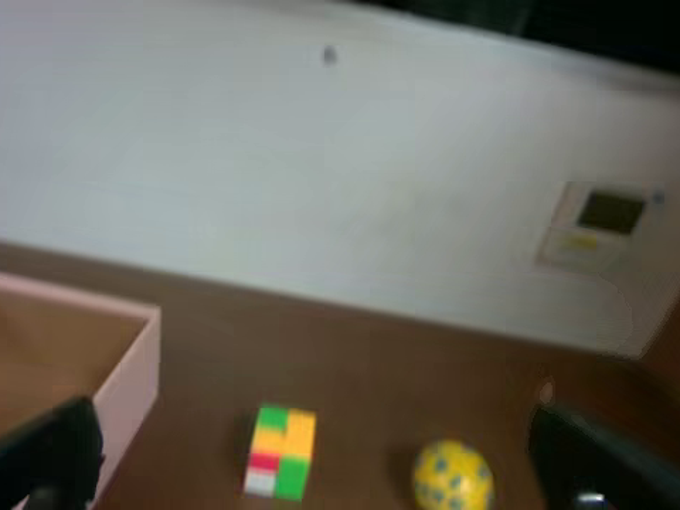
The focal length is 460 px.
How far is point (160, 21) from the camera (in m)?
0.538
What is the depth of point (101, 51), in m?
0.554
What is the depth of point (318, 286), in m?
0.678
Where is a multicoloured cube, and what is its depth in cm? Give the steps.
Position in the image: (285, 425)
Edges: (251, 447), (311, 458)
Span in pixels = √((311 - 251)² + (458 - 447)²) = 61 px
Actual span ≈ 4.9 cm
Depth = focal length × actual span / span in pixels = 460 × 4.9 / 61 = 37.0 cm
